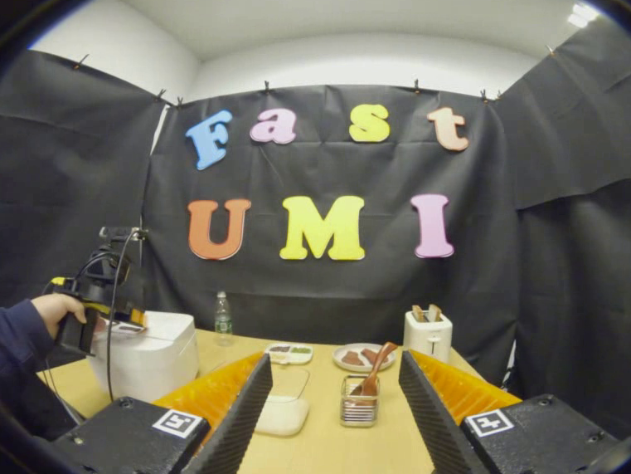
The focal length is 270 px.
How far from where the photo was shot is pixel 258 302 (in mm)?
1066

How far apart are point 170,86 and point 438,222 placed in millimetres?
2227

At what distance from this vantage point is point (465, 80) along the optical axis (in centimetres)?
129.6

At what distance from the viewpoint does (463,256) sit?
3.271ft

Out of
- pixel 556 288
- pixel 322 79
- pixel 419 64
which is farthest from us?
pixel 419 64

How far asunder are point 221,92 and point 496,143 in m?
1.499

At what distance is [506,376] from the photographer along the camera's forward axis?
857 millimetres

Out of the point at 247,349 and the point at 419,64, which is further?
the point at 419,64

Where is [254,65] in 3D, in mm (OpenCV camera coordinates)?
(-518, -1587, 1681)

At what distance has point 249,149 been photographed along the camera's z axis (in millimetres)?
1172

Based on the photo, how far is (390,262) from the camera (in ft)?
3.384

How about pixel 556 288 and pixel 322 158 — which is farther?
pixel 322 158

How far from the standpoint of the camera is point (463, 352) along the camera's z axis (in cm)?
94.0

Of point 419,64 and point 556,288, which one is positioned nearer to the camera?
point 556,288

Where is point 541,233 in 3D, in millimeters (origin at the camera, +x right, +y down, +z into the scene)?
(907, -33, 780)

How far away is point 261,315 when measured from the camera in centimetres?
105.6

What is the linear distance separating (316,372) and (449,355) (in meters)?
0.411

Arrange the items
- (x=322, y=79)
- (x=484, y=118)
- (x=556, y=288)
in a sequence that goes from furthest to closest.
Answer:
1. (x=322, y=79)
2. (x=484, y=118)
3. (x=556, y=288)

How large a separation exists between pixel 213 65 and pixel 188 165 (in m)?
1.514

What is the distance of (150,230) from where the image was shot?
109.9cm

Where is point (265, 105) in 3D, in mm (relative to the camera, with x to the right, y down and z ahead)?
(-263, -759, 1187)

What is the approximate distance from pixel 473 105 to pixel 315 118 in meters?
0.853

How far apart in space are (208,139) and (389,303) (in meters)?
1.218
